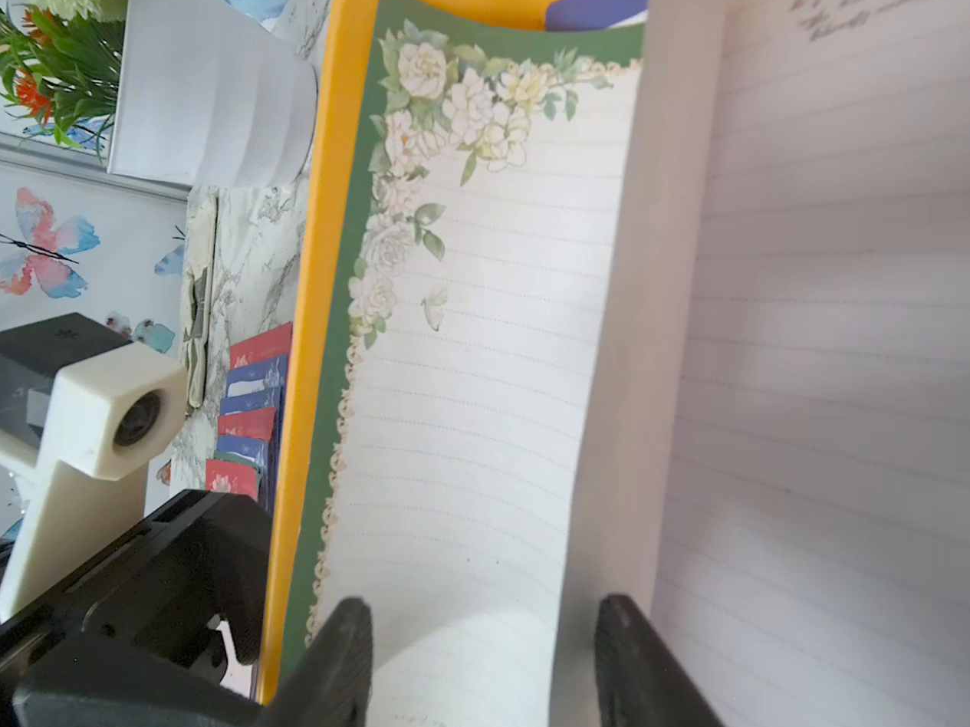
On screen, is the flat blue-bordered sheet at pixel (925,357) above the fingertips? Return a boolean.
true
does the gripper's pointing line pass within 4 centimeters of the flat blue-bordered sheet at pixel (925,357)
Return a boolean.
false
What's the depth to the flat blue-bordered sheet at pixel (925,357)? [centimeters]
9.0 centimeters
